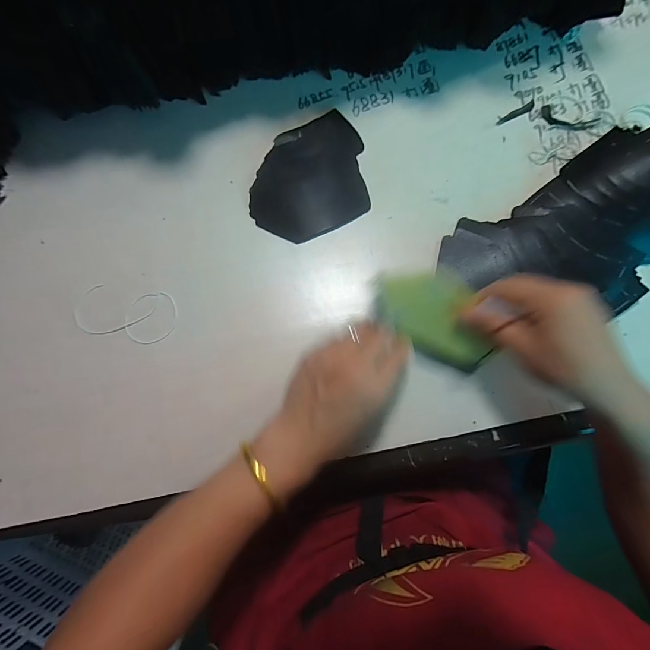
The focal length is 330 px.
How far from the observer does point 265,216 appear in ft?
1.284

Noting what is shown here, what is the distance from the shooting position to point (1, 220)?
39.4 cm

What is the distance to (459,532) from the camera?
342 mm

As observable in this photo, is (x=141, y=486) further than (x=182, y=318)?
No

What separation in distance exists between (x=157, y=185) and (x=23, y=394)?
26.8 centimetres

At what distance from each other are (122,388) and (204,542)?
0.186 m

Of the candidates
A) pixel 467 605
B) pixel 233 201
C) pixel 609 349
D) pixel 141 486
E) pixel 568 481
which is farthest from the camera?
pixel 568 481

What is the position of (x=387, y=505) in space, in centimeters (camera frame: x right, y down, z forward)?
(6.9, 20.1, 37.0)

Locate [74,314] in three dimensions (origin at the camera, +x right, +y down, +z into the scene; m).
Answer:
(-0.272, -0.012, 0.362)

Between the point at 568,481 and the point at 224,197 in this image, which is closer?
the point at 224,197

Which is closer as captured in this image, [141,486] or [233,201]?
[141,486]

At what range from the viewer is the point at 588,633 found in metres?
0.162

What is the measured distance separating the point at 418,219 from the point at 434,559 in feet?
1.110

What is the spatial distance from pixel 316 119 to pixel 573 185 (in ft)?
1.013

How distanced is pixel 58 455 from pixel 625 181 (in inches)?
25.20

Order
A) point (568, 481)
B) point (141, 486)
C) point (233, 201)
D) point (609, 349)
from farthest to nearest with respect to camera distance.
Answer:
point (568, 481), point (233, 201), point (141, 486), point (609, 349)

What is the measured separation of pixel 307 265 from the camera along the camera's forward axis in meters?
0.380

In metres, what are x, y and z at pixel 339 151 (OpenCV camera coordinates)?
(0.018, -0.210, 0.403)

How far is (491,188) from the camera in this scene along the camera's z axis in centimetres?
39.6

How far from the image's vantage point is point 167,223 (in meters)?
0.390

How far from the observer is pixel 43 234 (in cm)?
38.6

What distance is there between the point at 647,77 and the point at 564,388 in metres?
0.466

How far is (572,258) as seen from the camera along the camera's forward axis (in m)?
0.340
